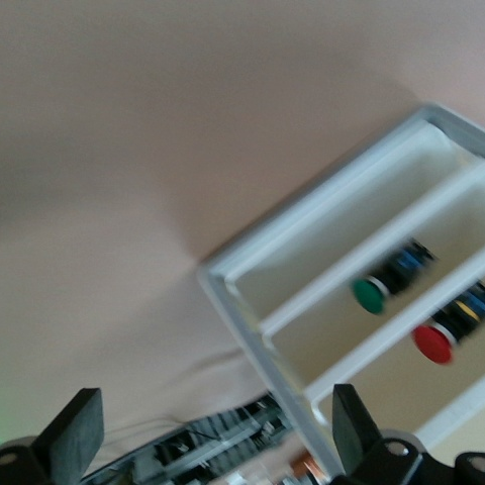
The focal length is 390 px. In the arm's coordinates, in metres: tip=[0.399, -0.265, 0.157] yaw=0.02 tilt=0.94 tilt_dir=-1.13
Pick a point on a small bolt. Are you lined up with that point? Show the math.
Small bolt: at (480, 464)
Where the gripper would land if lowered straight down: (98, 167)
Gap right in the image ≈ 0.042 m
Gap up in the image ≈ 0.058 m (measured parallel to the ground, though from here the point appears below the landing spot)
Image right, in the arm's axes = (cos(yaw), sin(yaw)) = (cos(0.02), sin(0.02)) = (1.000, 0.020)
Image up, in the arm's axes = (-sin(yaw), cos(yaw)) = (-0.020, 1.000)
Move = gap right · image right + gap up · image up = 0.042 · (1.000, 0.020) + 0.058 · (-0.020, 1.000) = (0.041, 0.059) m
Target = tip + move = (0.399, -0.265) + (0.041, 0.059) = (0.440, -0.206) m
Distance to move = √(0.041² + 0.059²) = 0.072 m
Lined up (within 0.02 m)? 0.072 ≥ 0.02, so no
